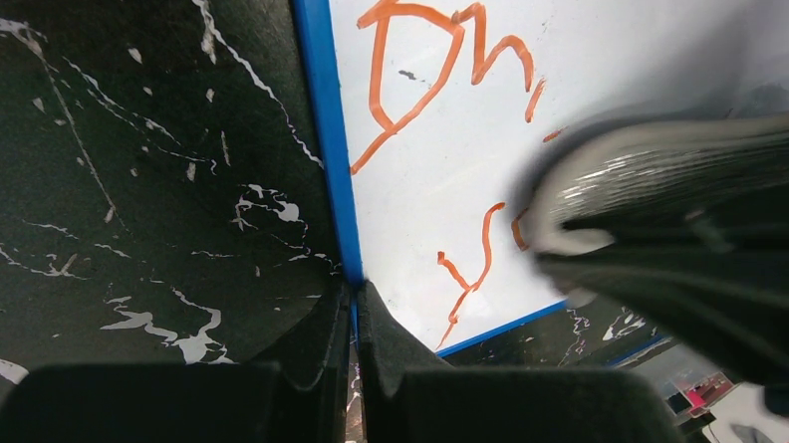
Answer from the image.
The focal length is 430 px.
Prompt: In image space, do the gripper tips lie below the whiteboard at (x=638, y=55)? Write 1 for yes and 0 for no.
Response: 1

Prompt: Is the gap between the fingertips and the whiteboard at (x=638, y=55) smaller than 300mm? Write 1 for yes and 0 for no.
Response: 1

